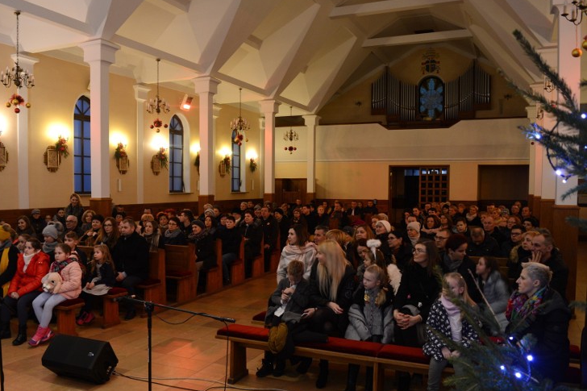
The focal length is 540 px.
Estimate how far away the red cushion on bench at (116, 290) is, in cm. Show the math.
Endpoints: (107, 293), (127, 291)
Physical span ≈ 25.9 cm
Apparent span = √((127 - 107)² + (293 - 291)²) = 20 px
Distance = focal length · physical span / apparent span = 540 · 25.9 / 20 = 699.3 cm
